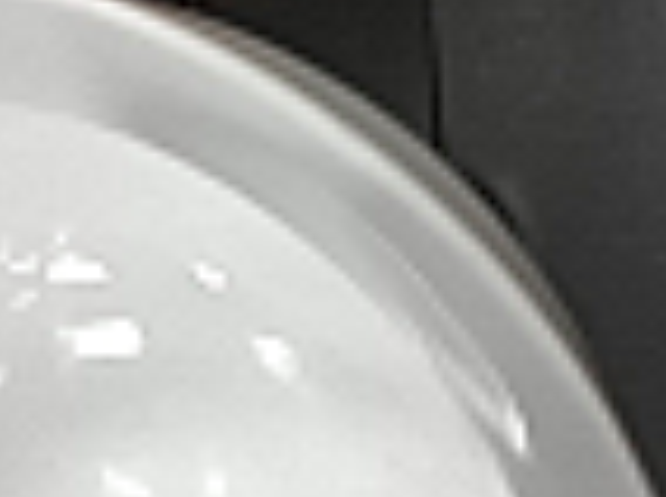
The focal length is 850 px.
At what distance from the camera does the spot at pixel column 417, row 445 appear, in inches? 6
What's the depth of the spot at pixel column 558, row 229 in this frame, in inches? 16
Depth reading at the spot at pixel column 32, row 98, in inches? 6
